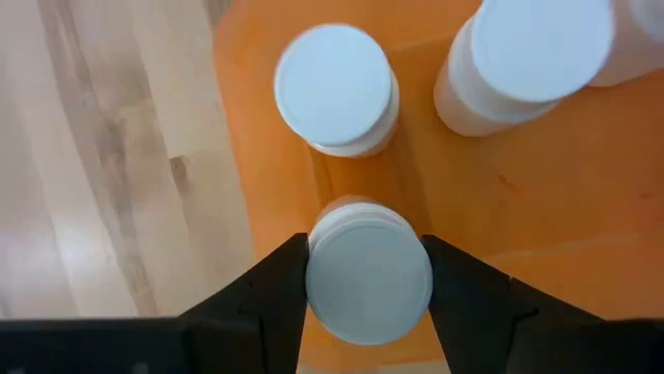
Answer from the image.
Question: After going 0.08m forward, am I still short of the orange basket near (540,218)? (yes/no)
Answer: No

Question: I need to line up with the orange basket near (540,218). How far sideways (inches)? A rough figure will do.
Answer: Right: 4in

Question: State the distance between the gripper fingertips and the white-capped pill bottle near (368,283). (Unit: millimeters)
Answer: Approx. 14mm

